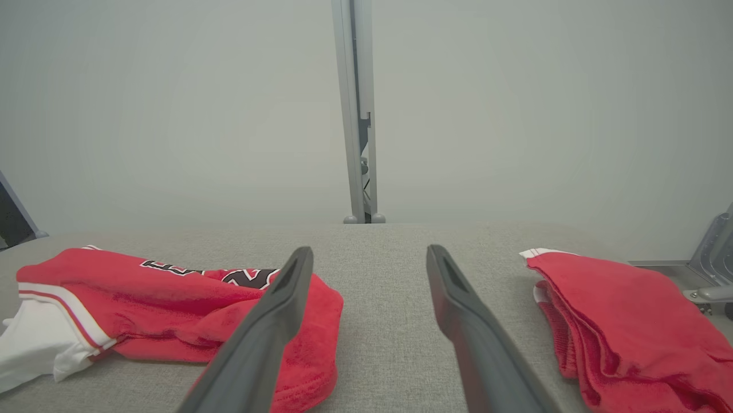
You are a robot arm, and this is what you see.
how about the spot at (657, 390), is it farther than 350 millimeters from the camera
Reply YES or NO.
NO
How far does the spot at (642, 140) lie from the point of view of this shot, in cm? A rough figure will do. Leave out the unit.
63
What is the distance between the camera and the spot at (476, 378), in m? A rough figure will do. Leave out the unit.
0.07
